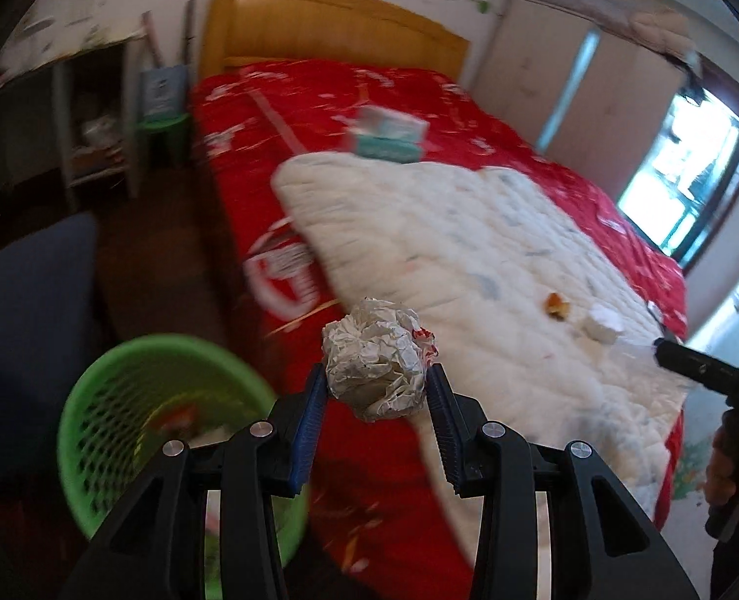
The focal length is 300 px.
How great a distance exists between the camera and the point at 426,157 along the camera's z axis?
66.5 cm

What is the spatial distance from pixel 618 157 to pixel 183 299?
243.3 cm

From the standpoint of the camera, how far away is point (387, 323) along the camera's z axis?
0.444 feet

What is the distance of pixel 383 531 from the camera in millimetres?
204

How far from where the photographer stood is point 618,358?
1.072ft

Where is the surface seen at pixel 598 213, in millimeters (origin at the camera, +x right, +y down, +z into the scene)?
(1008, -381, 1021)

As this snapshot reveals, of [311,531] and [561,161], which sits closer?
[311,531]

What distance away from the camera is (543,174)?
1146 mm

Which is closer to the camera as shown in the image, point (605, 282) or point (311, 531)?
point (311, 531)

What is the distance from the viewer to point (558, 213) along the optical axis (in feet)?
2.417

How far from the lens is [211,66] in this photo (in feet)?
3.381

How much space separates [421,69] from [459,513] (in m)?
2.055

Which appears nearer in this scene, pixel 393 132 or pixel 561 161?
pixel 393 132

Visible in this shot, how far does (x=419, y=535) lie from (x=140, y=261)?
3.767 feet

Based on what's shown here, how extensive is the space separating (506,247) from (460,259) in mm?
160

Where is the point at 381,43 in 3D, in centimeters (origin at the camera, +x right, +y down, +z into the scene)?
(5.9, -155.2, 134.9)

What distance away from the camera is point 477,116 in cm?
142.9

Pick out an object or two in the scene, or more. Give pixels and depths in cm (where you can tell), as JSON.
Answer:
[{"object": "crumpled paper ball", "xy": [376, 359], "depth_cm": 12.3}, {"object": "green mesh bin", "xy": [130, 410]}]
